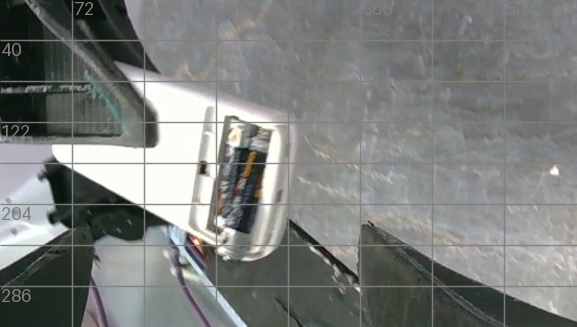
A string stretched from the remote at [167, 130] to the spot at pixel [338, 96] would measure 21 centimetres.
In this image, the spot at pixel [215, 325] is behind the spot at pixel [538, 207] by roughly 24 centimetres.
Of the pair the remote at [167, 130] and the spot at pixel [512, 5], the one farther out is the spot at pixel [512, 5].
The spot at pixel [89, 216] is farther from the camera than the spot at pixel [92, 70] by 22 centimetres.
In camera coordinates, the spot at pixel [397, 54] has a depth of 34 centimetres.
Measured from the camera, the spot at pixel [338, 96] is 38 centimetres away.
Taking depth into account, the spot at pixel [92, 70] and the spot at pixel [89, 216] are 25 centimetres apart.
